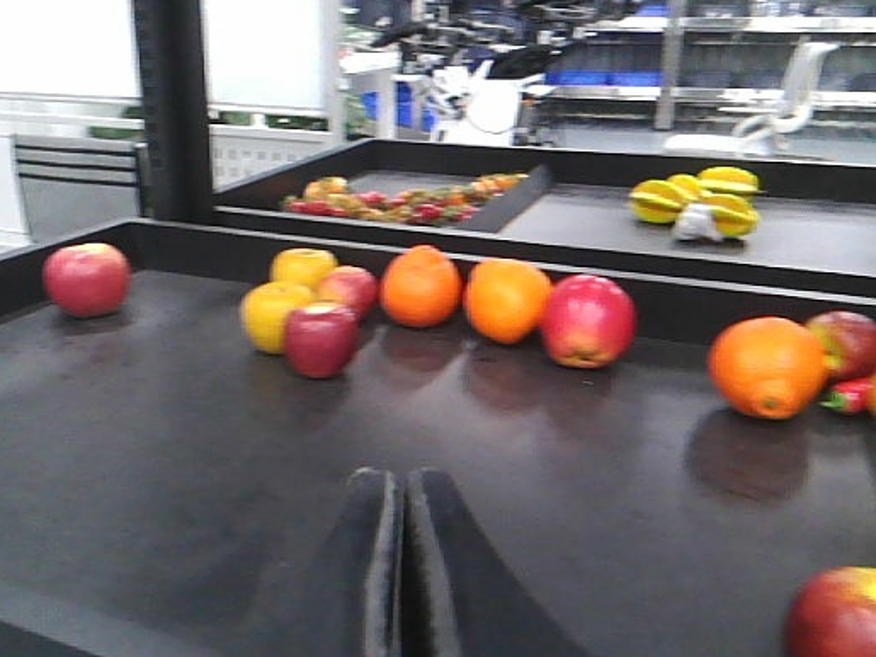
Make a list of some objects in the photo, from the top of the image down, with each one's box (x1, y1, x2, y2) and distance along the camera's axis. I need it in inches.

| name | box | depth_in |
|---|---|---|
| yellow fruit | [629, 179, 687, 225] | 56.2 |
| yellow fruit | [703, 194, 759, 238] | 51.9 |
| red apple | [43, 243, 131, 318] | 38.9 |
| orange fruit | [379, 245, 463, 328] | 37.9 |
| orange fruit | [463, 259, 551, 344] | 35.9 |
| red apple | [315, 266, 378, 320] | 38.7 |
| red apple | [539, 274, 636, 368] | 33.3 |
| yellow fruit | [240, 281, 316, 354] | 35.3 |
| red apple | [284, 301, 359, 378] | 32.7 |
| orange fruit | [708, 317, 828, 419] | 29.3 |
| red chili pepper | [822, 376, 873, 415] | 30.3 |

